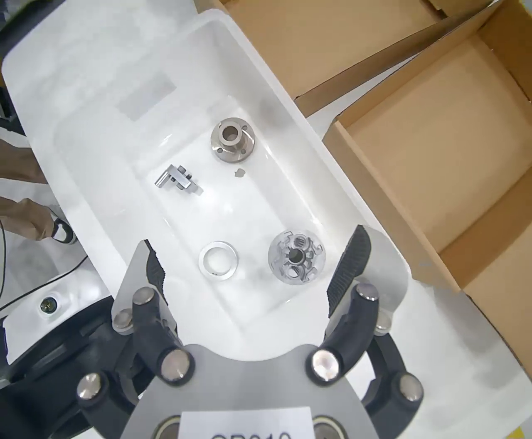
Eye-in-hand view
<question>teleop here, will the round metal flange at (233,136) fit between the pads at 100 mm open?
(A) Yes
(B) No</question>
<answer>(A) Yes</answer>
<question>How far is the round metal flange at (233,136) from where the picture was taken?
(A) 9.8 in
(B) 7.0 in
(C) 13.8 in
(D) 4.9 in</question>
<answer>(A) 9.8 in</answer>
